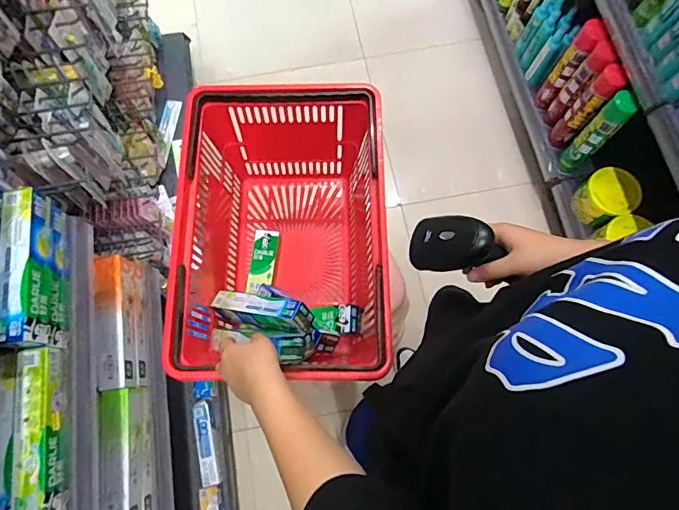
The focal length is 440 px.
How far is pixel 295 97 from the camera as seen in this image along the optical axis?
0.737m

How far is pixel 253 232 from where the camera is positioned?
911 mm

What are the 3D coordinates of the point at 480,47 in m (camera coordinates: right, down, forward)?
(0.503, -0.746, 1.612)

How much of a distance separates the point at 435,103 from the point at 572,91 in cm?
66.1

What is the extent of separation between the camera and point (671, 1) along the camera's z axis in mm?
945

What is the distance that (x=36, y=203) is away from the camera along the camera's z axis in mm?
564

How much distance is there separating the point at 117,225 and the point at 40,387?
21.95 inches

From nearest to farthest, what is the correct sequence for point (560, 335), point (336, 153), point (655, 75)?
point (560, 335) < point (336, 153) < point (655, 75)

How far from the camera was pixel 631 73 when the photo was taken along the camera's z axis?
1.055m

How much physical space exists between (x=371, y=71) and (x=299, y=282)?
111.7cm

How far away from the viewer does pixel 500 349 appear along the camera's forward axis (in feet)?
0.852

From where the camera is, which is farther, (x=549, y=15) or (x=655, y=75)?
(x=549, y=15)

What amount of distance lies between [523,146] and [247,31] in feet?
3.888

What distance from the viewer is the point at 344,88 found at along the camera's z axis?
0.728 m

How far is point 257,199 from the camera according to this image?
0.932 m

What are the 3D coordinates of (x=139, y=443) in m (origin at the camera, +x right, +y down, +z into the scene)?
(-0.351, 0.329, 0.760)

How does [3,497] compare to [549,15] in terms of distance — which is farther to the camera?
[549,15]

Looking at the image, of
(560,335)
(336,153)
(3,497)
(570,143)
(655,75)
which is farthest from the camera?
(570,143)

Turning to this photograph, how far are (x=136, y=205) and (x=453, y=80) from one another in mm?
1283

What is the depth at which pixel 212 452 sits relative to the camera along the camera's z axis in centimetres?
106.2

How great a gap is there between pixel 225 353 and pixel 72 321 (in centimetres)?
25.9

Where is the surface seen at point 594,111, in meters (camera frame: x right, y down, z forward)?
(0.651, -0.367, 1.161)

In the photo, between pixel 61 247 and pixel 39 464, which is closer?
pixel 39 464
